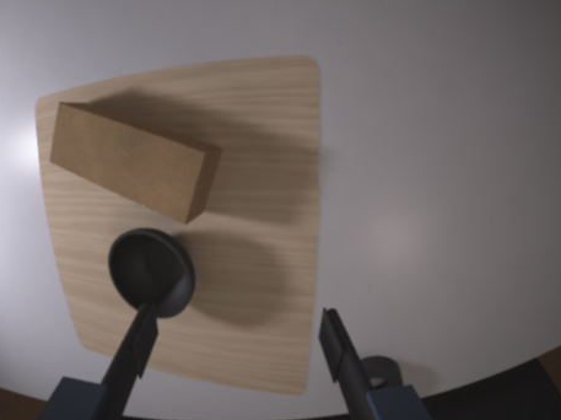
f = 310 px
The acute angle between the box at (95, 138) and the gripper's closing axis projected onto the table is 17°.
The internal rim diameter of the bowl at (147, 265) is 83 millimetres.
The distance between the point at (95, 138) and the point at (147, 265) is 137 millimetres.
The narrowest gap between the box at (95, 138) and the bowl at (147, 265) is 20 millimetres.
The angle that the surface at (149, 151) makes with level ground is 0°.
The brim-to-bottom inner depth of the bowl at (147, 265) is 32 millimetres.
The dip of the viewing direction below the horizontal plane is 73°.
